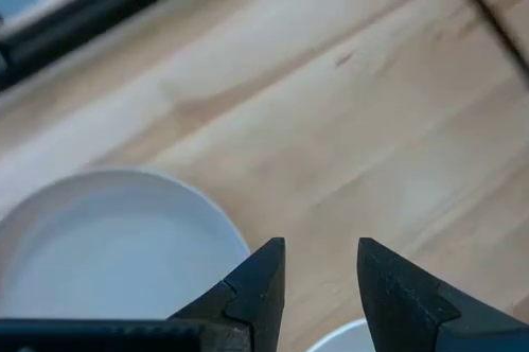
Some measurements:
Lateral offset direction of the white plate located at (117, 244) relative to the TCP: left or right? Reply in plain English.
Answer: Left, no doubt.
Distance from the jaw tips to the white plate located at (117, 244) along the approach axis? Reply in plain English.
Answer: Approximately 11.0 centimeters.
